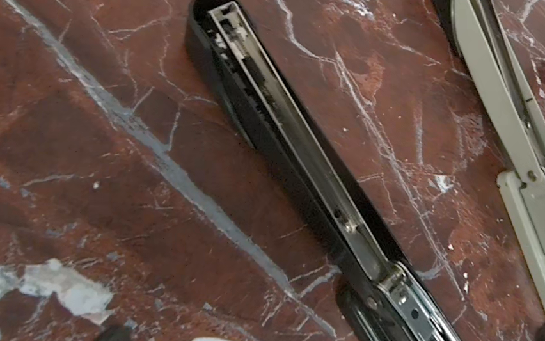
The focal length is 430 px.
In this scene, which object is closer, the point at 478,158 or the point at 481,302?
the point at 481,302

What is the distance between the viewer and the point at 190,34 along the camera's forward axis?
19.1 centimetres

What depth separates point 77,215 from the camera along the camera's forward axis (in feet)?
0.597

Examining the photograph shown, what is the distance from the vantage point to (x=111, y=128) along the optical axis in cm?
19.2

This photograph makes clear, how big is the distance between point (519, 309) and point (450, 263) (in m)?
0.051

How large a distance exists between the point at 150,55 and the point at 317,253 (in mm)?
116

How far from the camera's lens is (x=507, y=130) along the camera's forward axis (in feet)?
0.789

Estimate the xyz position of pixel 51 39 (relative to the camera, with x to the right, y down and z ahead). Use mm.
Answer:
(-92, -53, 192)

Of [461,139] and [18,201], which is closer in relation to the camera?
[18,201]

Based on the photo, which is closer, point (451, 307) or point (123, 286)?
point (123, 286)

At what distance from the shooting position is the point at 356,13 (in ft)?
0.805

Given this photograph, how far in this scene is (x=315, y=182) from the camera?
186 mm

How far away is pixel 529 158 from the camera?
0.232 meters

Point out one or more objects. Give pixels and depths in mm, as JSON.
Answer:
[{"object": "white stapler", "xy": [537, 200], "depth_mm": 236}]

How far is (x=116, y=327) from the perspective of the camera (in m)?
0.103

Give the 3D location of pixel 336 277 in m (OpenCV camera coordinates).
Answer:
(0.032, 0.046, 0.211)

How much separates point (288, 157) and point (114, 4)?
105mm

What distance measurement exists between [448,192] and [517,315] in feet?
0.240
